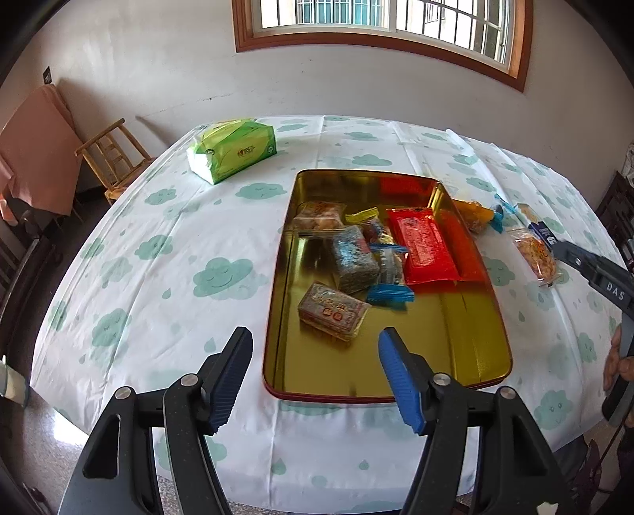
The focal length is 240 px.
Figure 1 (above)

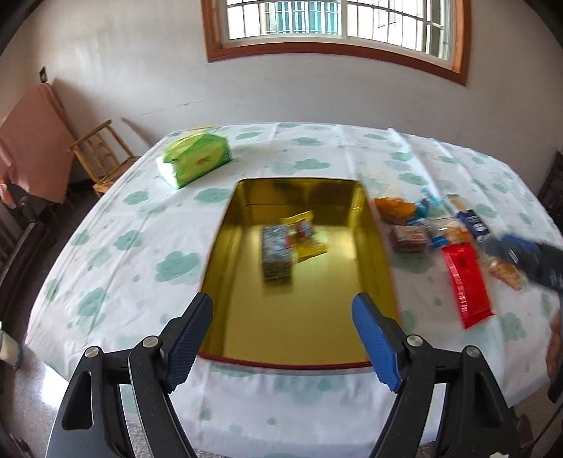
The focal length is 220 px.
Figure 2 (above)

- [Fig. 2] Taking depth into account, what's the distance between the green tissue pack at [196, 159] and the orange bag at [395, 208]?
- 0.354 m.
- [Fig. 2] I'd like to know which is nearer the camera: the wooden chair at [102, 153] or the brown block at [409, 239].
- The brown block.
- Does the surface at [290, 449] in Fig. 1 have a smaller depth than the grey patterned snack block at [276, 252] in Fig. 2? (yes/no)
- Yes.
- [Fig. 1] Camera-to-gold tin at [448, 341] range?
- 0.189 m.
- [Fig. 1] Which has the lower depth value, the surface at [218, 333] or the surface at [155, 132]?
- The surface at [218, 333].
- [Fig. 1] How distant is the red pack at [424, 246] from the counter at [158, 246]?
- 0.317 m.
